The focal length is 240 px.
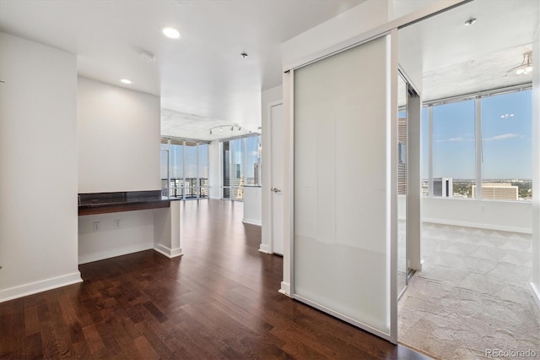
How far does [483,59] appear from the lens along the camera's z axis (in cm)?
397

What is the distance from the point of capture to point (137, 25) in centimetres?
235

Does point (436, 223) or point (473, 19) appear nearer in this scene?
point (473, 19)

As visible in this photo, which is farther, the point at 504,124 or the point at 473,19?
the point at 504,124

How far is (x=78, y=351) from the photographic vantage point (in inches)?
68.0

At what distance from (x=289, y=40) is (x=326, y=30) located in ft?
1.48

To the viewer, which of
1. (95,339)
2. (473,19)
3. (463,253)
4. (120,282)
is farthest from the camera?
(463,253)

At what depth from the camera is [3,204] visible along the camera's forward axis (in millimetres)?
2463

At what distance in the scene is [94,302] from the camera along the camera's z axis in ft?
7.89

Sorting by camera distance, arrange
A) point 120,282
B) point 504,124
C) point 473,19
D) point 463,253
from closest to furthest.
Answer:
point 473,19
point 120,282
point 463,253
point 504,124

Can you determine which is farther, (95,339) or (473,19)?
(473,19)

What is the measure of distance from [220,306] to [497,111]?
7023mm

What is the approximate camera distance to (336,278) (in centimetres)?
219

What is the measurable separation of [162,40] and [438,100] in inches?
258

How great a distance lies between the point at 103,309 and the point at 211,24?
114 inches

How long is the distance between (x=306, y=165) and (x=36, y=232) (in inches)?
118

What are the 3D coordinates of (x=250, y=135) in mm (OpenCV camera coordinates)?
(-865, -1931, 10633)

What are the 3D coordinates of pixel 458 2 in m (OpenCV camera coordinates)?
(1.22, -1.14, 1.57)

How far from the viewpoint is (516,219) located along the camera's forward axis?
5.29 metres

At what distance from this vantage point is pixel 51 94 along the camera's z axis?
2.74 meters

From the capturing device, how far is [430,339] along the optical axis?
6.09 feet

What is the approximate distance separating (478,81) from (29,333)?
762 centimetres

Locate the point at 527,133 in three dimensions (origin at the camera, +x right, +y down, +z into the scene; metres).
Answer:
(5.44, -0.99, 5.14)
